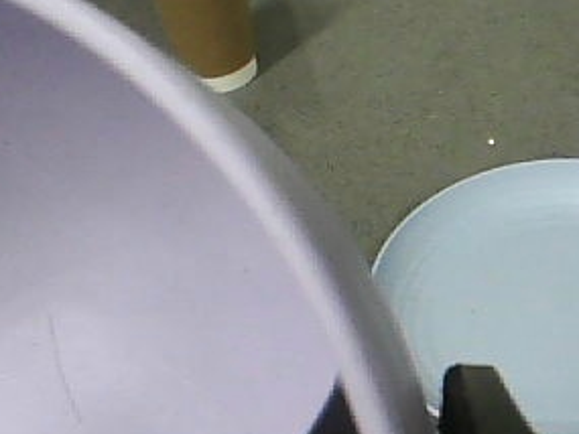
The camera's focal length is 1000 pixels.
[request] How far do you reckon the point at <157, 67> is from the point at <279, 309> (centimeters)? A rough figure will do.
[reply] 5
[request] In this photo, does the point at <305, 362> lie less than 7 cm from the point the shot was taken from?
[reply] no
[request] Of the point at <401, 84> and the point at <468, 428>, which has the smaller depth?
[reply] point at <468, 428>
[request] What's the length of the vector from the point at <187, 327> to the point at <443, 203> (centimeters)? A rough figure will do.
[reply] 50
[request] how far apart the point at <468, 428> and the point at <305, 362>
Give it in centimeters. A rough figure will do.
[reply] 5
